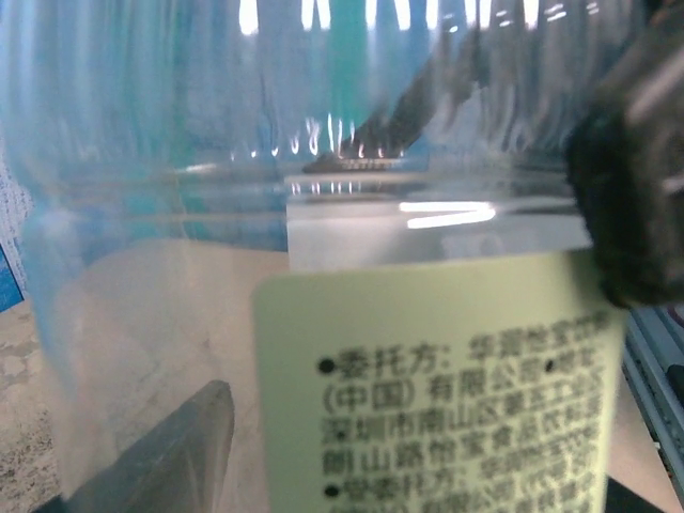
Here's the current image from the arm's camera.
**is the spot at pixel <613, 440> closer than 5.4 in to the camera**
No

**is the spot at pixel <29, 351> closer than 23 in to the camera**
Yes

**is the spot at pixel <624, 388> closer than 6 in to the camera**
No

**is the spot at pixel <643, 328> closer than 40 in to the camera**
Yes

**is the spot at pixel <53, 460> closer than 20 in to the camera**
Yes

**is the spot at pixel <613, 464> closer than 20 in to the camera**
Yes

